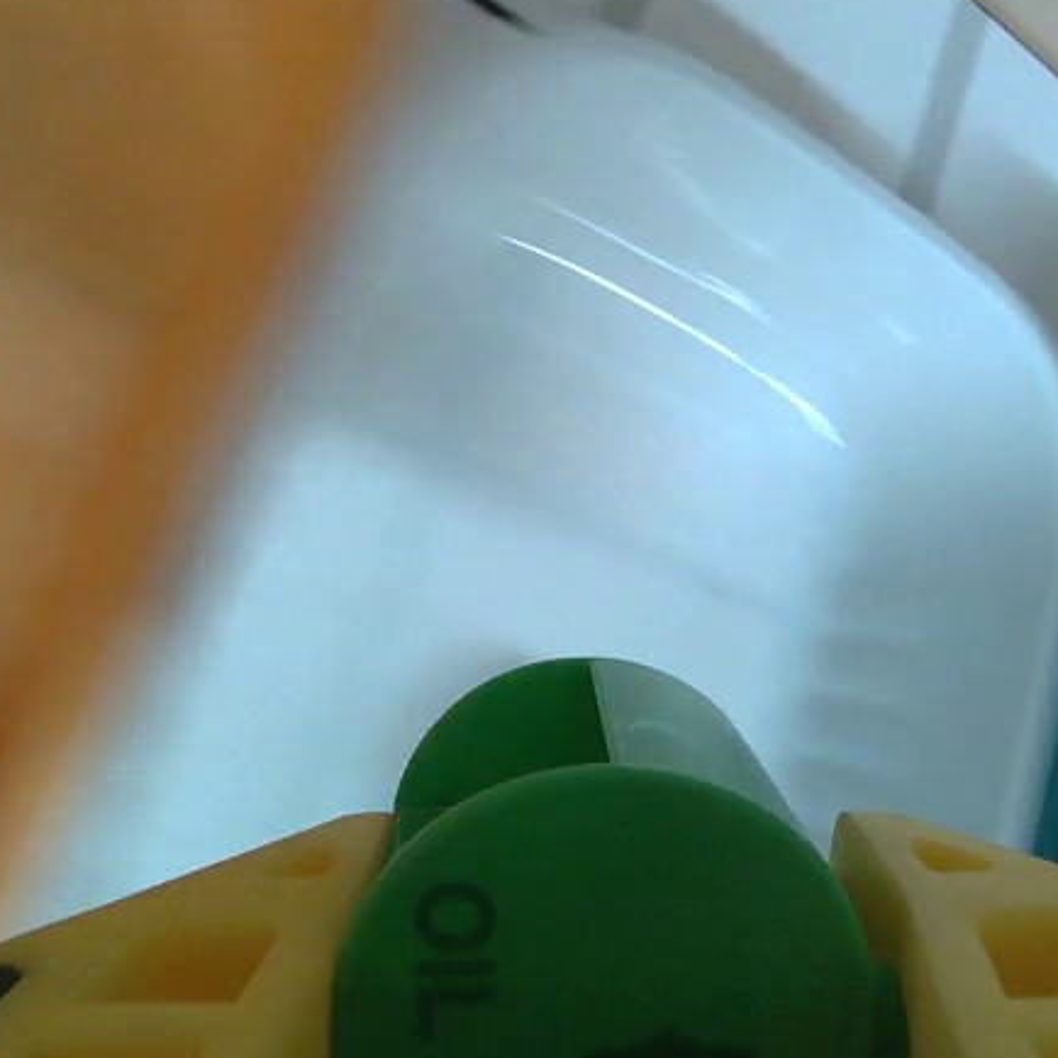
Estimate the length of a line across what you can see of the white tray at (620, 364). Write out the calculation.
Physical size ≈ 17.0 cm
Edge pixels: (239, 443), (1031, 833)
Size in the image = √((1031 - 239)² + (833 - 443)²) = 883 px
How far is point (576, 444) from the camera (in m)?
0.217
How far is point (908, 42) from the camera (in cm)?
27.3
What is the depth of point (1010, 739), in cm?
19.3
